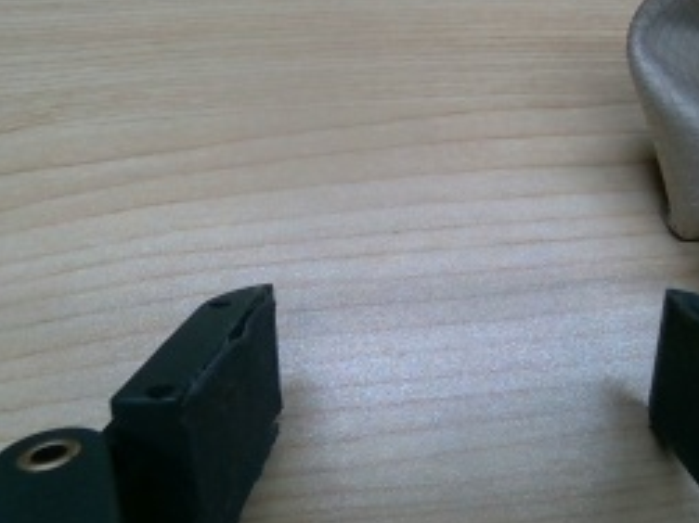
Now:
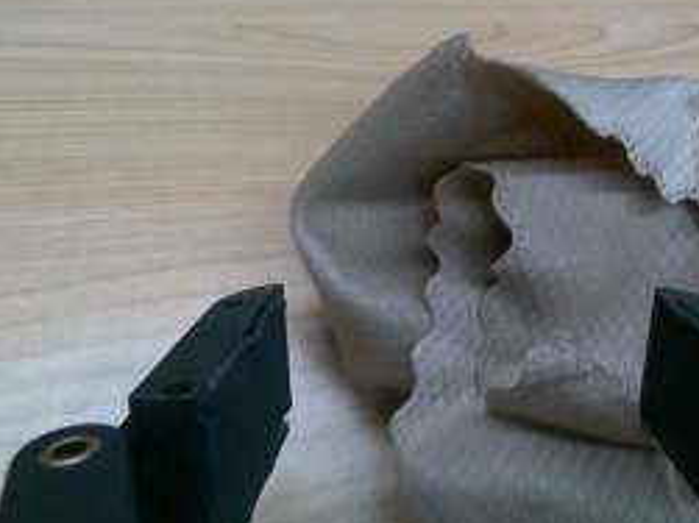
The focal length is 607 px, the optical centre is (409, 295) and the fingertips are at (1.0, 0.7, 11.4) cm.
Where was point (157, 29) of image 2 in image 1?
out of view
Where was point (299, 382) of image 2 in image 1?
[611, 227]
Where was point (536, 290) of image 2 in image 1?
out of view
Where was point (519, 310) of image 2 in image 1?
out of view
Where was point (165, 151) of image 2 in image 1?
[452, 6]
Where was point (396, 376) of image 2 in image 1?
out of view
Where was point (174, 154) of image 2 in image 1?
[461, 8]
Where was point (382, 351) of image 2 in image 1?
out of view
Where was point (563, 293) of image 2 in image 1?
out of view
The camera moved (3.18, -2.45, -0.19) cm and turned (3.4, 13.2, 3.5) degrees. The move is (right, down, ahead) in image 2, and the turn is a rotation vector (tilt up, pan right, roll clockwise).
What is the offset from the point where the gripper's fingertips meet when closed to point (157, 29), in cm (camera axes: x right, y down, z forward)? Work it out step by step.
Match in image 1: out of view, so can't triangulate
Depth by eye ~ 19.5 cm
Right of the camera ~ -8.2 cm
Down from the camera ~ -8.7 cm
From the fingertips = (right, down, depth) - fingertips = (-8.2, -8.7, 19.5) - (1.0, 0.7, 11.4) = (-9.2, -9.4, 8.1) cm
Between the fingers? no
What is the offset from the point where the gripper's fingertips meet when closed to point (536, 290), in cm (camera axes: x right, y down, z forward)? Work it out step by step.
Match in image 1: out of view, so can't triangulate
Depth by eye ~ 10.4 cm
Right of the camera = (x - centre x) * depth / focal length = (536 - 409) * 10.4 / 607 = 2.2 cm
Down from the camera = (y - centre y) * depth / focal length = (290 - 295) * 10.4 / 607 = -0.1 cm
From the fingertips = (right, down, depth) - fingertips = (2.2, -0.1, 10.4) - (1.0, 0.7, 11.4) = (1.2, -0.8, -1.0) cm
Between the fingers? maybe
